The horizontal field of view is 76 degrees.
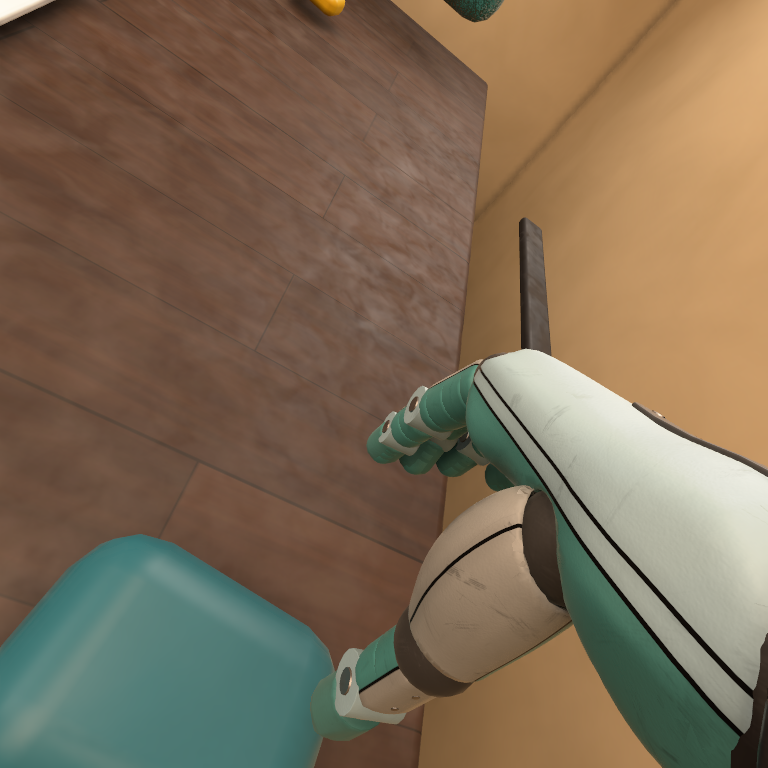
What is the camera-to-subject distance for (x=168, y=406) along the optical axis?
1.331 feet

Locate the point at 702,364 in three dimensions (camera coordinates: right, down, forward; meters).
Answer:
(0.559, -0.034, 0.864)

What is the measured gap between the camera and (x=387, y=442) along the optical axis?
0.20m

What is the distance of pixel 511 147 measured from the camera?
210.8 centimetres

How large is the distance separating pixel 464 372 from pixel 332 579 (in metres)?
0.31

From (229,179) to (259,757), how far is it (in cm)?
56.8

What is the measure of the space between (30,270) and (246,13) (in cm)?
69.5

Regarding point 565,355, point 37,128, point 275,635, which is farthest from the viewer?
point 565,355

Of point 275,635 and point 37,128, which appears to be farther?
point 37,128

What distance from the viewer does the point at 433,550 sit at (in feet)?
0.36

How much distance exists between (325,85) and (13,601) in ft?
2.86

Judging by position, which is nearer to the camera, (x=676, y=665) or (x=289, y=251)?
(x=676, y=665)

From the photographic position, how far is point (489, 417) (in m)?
0.12

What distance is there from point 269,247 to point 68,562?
0.38m

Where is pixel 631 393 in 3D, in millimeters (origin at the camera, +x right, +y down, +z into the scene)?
(489, 19, 973)

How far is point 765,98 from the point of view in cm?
105.9

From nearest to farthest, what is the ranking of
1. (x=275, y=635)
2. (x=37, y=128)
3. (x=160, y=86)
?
(x=275, y=635) → (x=37, y=128) → (x=160, y=86)

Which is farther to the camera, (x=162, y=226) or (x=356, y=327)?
(x=356, y=327)

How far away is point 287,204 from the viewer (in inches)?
24.81

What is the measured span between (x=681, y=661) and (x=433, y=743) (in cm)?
112.7

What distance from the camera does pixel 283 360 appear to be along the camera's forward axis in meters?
0.50

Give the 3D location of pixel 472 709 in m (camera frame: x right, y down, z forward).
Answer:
(0.166, 0.611, 0.925)

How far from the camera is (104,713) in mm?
223
